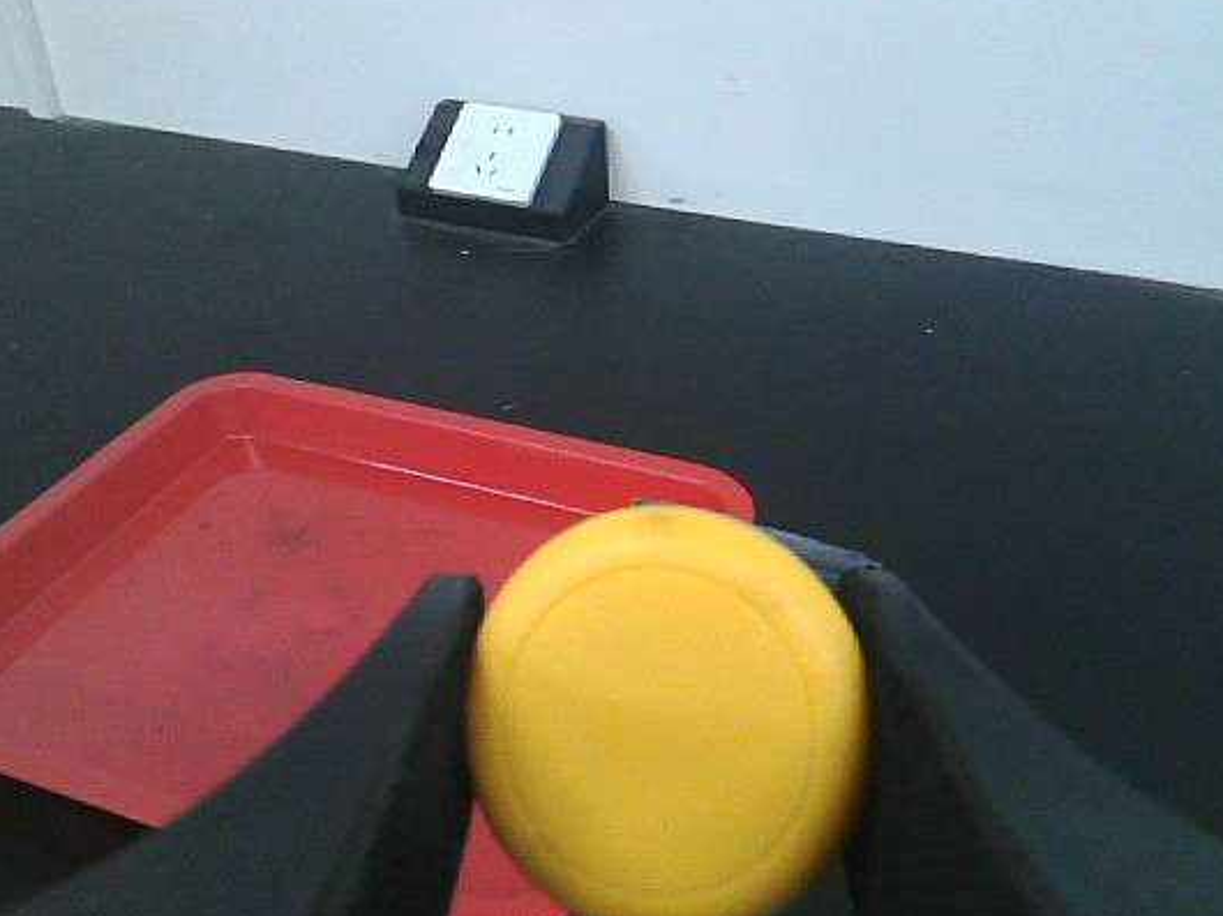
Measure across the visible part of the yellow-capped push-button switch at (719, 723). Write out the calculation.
Physical size: about 3.6 cm
Opposite edges: (471, 723), (866, 723)
Size in the image = 866 - 471 = 395 px
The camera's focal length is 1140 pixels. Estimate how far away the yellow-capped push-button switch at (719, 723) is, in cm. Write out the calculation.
Depth = focal length * physical size / size in the image = 1140 * 3.6 / 395 = 10.4 cm
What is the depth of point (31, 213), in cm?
91.5
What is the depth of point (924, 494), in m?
0.61
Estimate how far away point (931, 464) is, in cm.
63.2
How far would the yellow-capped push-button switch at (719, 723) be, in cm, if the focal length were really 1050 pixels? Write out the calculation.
Depth = focal length * physical size / size in the image = 1050 * 3.6 / 395 = 9.6 cm
